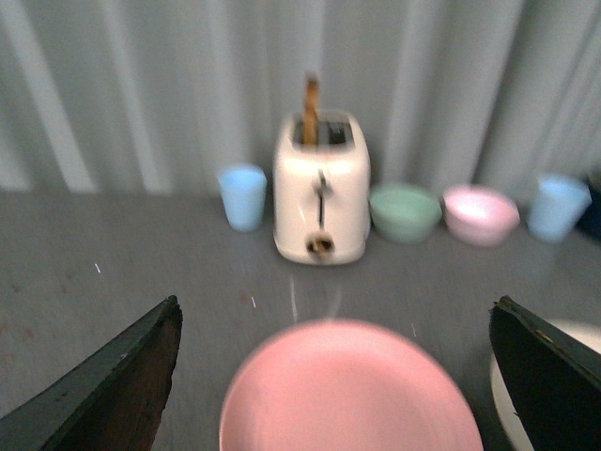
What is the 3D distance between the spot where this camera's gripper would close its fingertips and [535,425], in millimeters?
52

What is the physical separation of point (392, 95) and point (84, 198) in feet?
1.98

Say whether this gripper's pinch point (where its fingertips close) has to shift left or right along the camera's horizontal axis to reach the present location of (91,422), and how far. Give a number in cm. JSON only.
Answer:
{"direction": "left", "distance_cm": 4.4}

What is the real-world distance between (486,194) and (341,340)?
43.7cm

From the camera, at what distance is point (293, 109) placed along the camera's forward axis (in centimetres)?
66.3

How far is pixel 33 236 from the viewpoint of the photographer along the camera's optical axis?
60.9 cm

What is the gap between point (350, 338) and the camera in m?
0.42

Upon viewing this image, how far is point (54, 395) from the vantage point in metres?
0.06

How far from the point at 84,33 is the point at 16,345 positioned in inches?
19.35

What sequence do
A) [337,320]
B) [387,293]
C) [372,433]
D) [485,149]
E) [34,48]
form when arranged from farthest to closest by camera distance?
[485,149]
[34,48]
[387,293]
[337,320]
[372,433]

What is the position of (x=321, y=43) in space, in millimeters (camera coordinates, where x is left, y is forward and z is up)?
(-34, 587, 295)

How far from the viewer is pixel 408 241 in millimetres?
616

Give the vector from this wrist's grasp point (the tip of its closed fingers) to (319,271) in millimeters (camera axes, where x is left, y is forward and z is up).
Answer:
(-20, 449, -37)

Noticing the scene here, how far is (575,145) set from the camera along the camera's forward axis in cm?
65.1

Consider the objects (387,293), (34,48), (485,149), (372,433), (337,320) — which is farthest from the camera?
(485,149)

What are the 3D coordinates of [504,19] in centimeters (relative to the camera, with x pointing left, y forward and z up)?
(-29.0, 52.6, 30.0)

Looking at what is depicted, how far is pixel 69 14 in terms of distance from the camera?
1.936 feet

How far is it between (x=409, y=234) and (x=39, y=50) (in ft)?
2.16

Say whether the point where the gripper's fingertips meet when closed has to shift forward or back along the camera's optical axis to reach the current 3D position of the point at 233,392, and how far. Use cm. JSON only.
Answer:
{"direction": "forward", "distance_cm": 25.6}

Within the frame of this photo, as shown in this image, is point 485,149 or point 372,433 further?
point 485,149

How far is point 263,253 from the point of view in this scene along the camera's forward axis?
582 mm

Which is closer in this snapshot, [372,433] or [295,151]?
[372,433]

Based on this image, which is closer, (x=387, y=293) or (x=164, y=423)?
(x=164, y=423)

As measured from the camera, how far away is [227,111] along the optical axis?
2.089 feet

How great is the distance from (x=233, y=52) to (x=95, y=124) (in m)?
0.31

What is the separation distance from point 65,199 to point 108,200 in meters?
0.08

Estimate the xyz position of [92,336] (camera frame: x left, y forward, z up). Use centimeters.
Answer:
(24.4, 43.7, -12.4)
